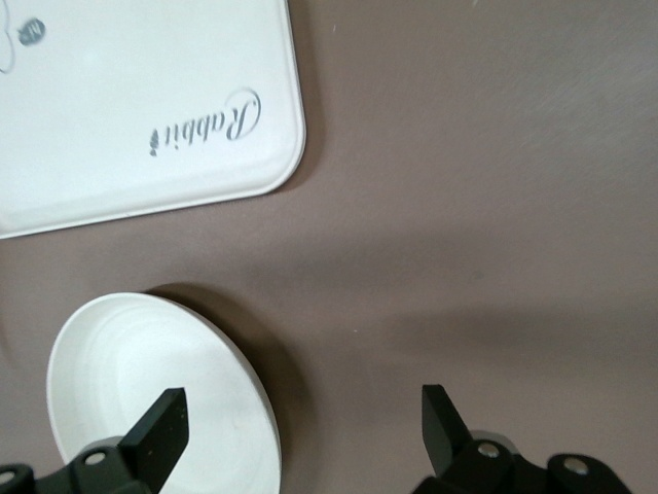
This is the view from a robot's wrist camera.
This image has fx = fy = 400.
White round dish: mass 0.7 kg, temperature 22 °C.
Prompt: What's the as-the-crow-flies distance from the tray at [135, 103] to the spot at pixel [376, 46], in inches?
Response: 6.2

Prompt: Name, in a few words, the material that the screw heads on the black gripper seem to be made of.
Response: Silvery metal

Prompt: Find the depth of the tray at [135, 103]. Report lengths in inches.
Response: 9.9

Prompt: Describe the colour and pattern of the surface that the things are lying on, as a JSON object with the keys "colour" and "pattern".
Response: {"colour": "greyish brown", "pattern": "plain"}

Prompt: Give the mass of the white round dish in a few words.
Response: 0.7 kg

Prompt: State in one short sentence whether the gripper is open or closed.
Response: The gripper is open.

